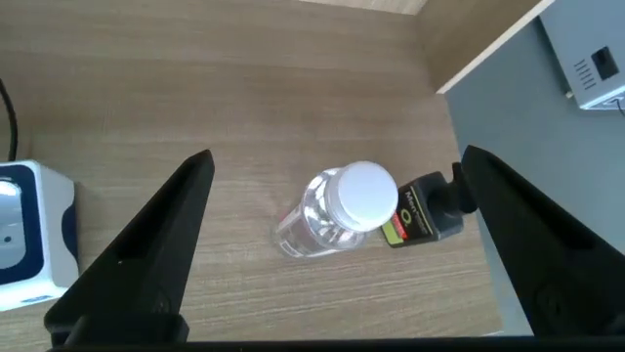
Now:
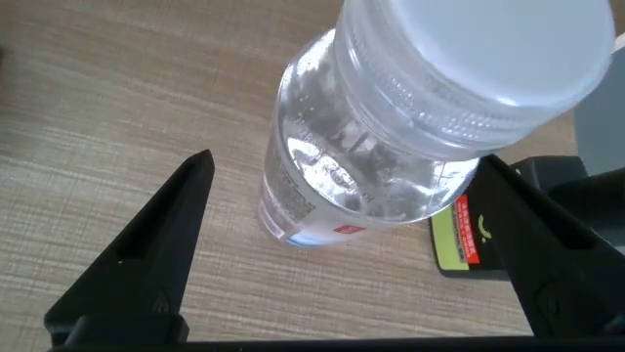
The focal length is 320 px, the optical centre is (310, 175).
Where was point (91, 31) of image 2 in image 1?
[126, 154]
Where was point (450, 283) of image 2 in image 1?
[397, 251]
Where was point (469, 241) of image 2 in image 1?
[399, 226]
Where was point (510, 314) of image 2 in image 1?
[437, 257]
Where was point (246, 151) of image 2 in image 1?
[254, 205]
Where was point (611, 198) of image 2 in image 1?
[449, 198]
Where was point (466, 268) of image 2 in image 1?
[402, 241]
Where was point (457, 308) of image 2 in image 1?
[405, 264]
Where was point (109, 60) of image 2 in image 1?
[145, 170]
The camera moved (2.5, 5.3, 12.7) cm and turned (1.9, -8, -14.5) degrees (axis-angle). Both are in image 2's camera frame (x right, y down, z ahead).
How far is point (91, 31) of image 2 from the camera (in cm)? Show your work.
In image 1: (126, 154)
Lens distortion: small
Without the rotation = (126, 154) rotated by (-1.9, 8, 14.5) degrees = (190, 129)
Shift in x = 190 - 91 = 99 px
Pixels from centre = 190 - 310 = -120 px
Depth = (focal length * move right - pixels from centre * move ahead) / shift = (320 * 2.5 - (-120) * 12.7) / 99 = (800 - (-1524)) / 99 = 2324 / 99 = 23.5 cm
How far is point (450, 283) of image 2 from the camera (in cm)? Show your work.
In image 1: (397, 251)
Lens distortion: small
Without the rotation = (397, 251) rotated by (-1.9, 8, 14.5) degrees = (423, 292)
Shift in x = 423 - 450 = -27 px
Pixels from centre = 423 - 310 = 113 px
Depth = (focal length * move right - pixels from centre * move ahead) / shift = (320 * 2.5 - 113 * 12.7) / (-27) = (800 - 1435.1) / (-27) = -635.1 / (-27) = 23.5 cm
